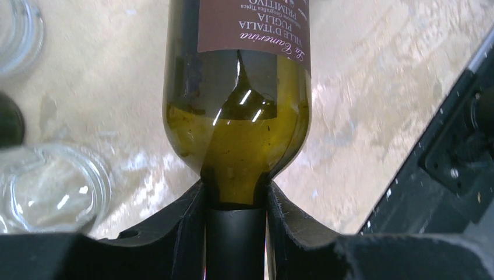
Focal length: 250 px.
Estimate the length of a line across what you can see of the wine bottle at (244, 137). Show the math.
Physical size ≈ 6.3 cm
Edge pixels: (168, 137), (305, 137)
Size in the image = 305 - 168 = 137 px
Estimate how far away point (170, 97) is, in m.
0.10
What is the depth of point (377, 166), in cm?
28.4
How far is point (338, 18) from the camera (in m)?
0.27
